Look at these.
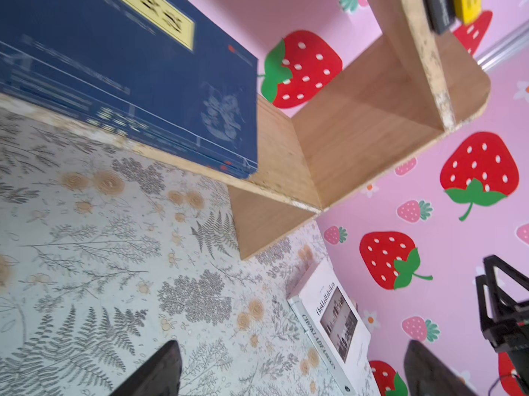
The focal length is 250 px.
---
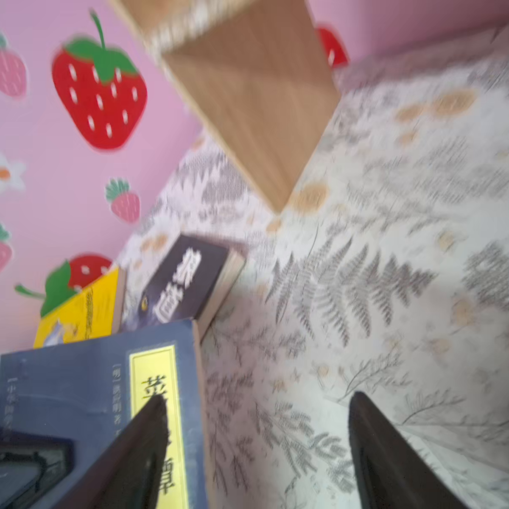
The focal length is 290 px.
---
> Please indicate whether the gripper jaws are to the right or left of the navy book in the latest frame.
right
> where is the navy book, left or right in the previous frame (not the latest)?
left
